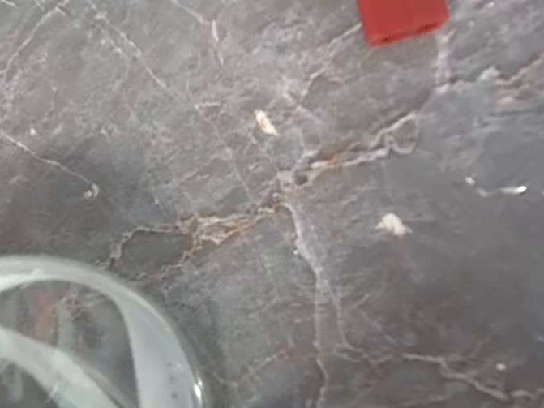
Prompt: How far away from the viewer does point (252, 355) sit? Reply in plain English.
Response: Relative to the camera, point (252, 355) sits at a depth of 10.4 centimeters.

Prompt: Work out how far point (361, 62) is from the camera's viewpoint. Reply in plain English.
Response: From the viewpoint of this photo, point (361, 62) is 10.3 centimeters away.

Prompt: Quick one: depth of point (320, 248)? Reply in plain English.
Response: From the lens, point (320, 248) is about 10.2 centimeters away.

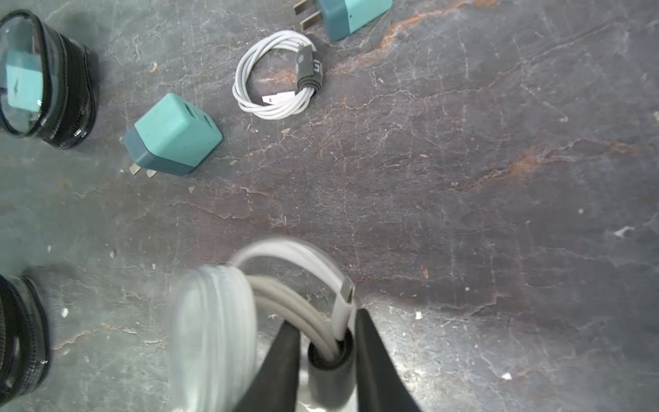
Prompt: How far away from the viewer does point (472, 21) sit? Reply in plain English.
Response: Relative to the camera, point (472, 21) sits at a depth of 14.6 centimeters.

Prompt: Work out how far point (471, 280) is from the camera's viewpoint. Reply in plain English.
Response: From the viewpoint of this photo, point (471, 280) is 13.7 centimeters away.

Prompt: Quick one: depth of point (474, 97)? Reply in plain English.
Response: From the lens, point (474, 97) is about 14.3 centimeters away.

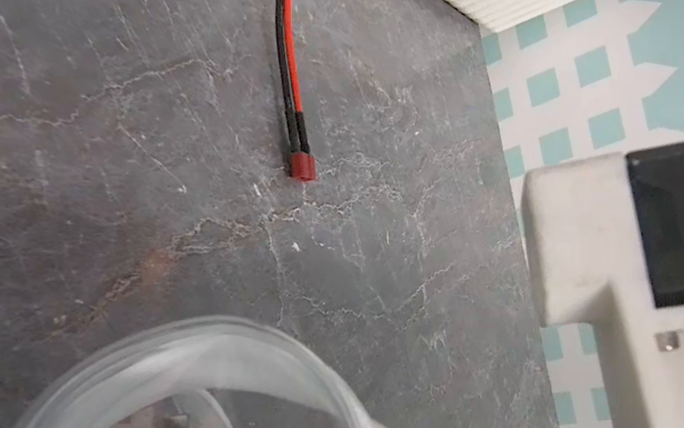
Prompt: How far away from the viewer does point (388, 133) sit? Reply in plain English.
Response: Relative to the camera, point (388, 133) sits at a depth of 37.5 centimeters.

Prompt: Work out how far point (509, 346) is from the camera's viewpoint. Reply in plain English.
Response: From the viewpoint of this photo, point (509, 346) is 45.8 centimeters away.

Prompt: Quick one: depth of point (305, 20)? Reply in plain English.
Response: From the lens, point (305, 20) is about 32.9 centimeters away.

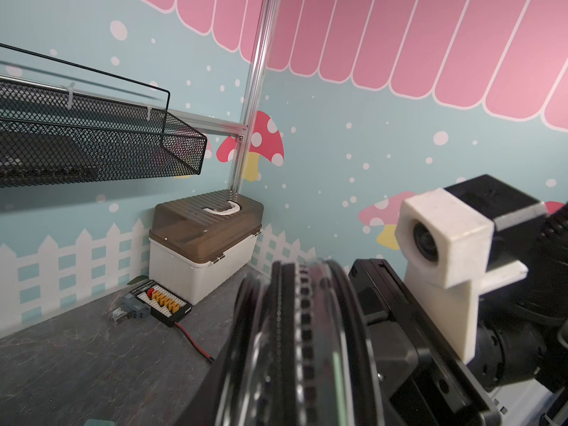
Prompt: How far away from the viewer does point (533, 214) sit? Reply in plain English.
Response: Relative to the camera, point (533, 214) sits at a depth of 9.2 centimeters.

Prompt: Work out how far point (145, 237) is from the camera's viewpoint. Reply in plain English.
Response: From the viewpoint of this photo, point (145, 237) is 68.3 centimeters away.

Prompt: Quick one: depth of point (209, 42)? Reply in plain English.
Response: From the lens, point (209, 42) is about 63.1 centimeters away.

